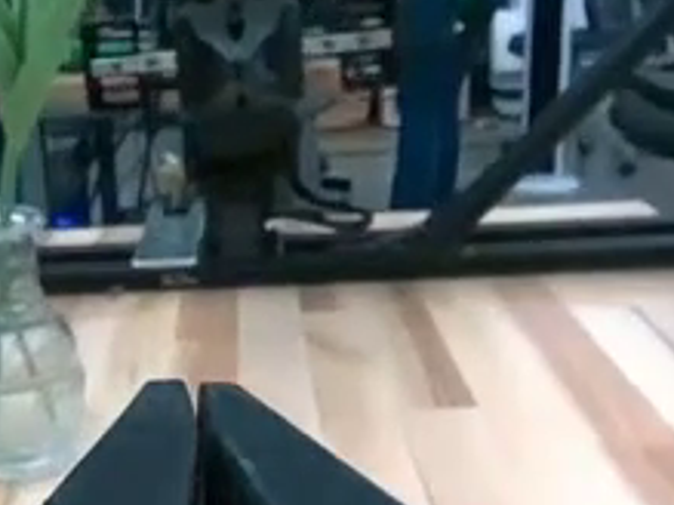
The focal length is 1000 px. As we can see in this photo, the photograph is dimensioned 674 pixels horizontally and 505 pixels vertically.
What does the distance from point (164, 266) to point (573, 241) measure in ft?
1.02

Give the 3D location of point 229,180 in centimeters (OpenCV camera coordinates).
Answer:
(-8.2, -5.4, 74.5)

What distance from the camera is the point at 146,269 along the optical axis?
0.76 m

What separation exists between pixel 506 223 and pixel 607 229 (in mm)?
75

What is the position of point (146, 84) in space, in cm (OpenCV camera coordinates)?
(-11.6, -10.2, 59.7)

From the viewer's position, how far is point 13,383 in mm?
487

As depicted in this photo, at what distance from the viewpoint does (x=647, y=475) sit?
1.692 ft

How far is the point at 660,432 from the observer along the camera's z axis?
1.842 feet

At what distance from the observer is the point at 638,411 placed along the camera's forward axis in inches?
23.02

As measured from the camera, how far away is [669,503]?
495 millimetres

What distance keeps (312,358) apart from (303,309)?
8.3 centimetres

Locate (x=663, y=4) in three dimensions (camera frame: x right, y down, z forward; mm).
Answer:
(217, -172, 760)

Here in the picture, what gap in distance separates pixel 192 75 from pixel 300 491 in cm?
51.9

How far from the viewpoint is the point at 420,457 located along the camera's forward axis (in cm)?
52.9

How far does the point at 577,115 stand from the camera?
2.538 feet

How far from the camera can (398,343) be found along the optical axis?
0.67m
